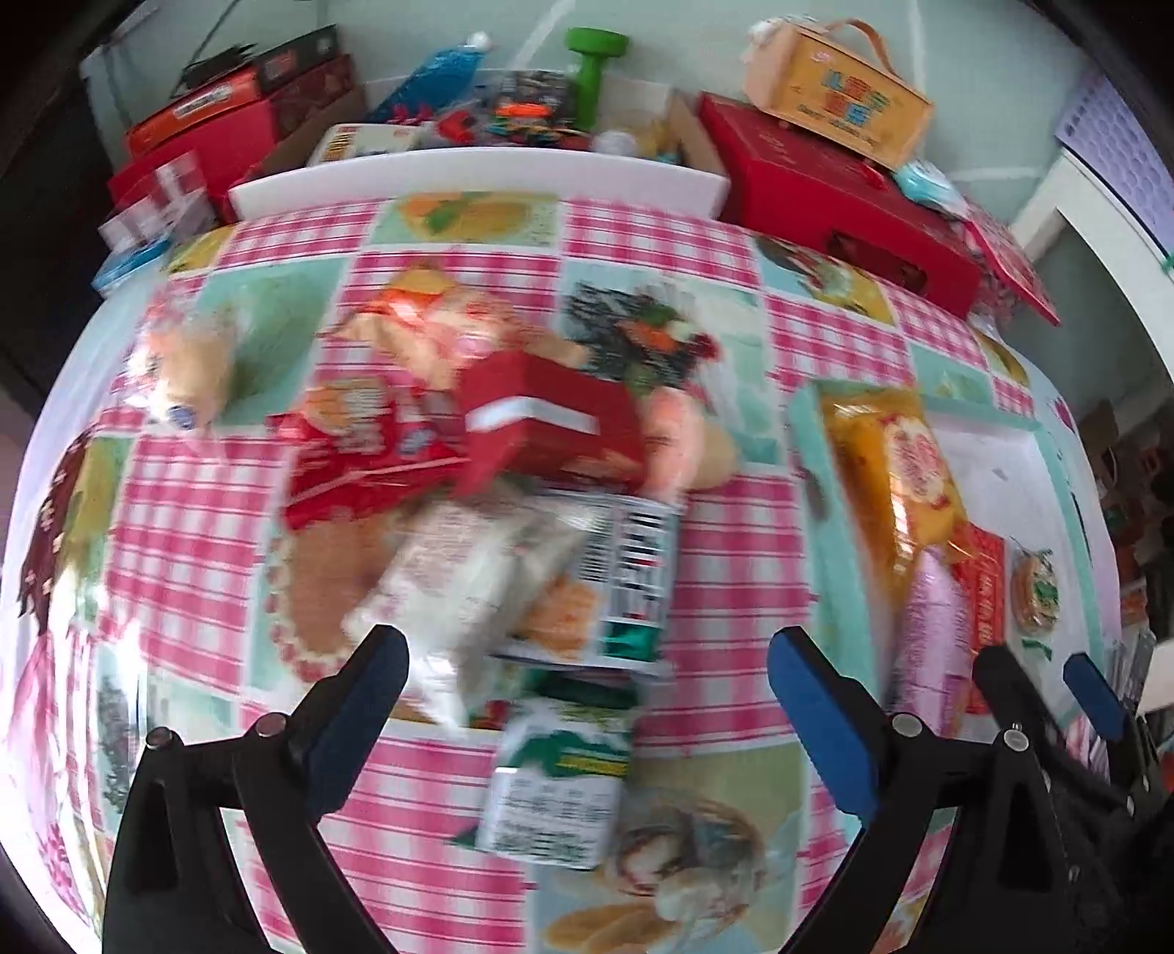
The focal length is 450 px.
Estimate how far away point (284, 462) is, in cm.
17.9
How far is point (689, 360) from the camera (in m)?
0.227
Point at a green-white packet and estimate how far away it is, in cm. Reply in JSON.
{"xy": [560, 770], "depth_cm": 12.9}
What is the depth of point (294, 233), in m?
0.217
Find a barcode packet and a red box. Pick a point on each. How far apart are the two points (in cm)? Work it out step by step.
Barcode packet: pixel (601, 617), depth ≈ 14.9 cm
Red box: pixel (544, 419), depth ≈ 15.2 cm
Gap in the image plane ≈ 7.0 cm
Depth gap = 15.2 - 14.9 = 0.3 cm
Straight-line distance = √(gap in the image plane² + depth gap²) = √(7.0² + 0.3²) = 7.0 cm
